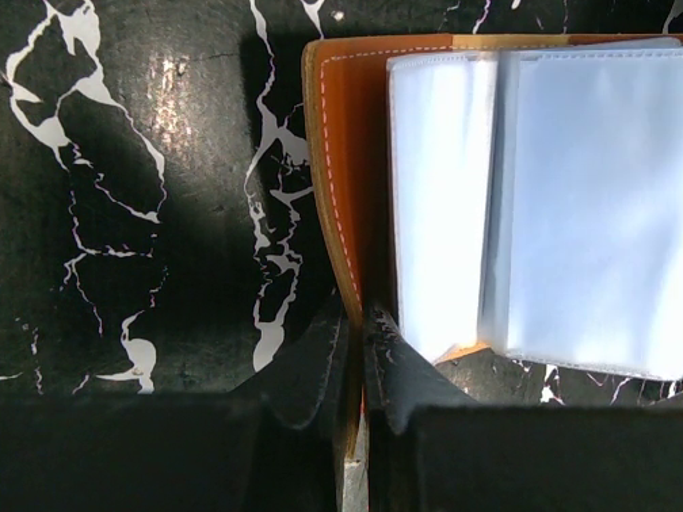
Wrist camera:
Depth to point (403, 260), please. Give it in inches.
About 5.0 in.
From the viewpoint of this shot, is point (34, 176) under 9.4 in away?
Yes.
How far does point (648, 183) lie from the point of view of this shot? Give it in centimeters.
About 13.6 cm.
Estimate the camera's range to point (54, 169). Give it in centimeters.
About 10.7 cm.
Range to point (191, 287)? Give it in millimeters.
About 129 mm.
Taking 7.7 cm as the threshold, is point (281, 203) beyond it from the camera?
Yes.
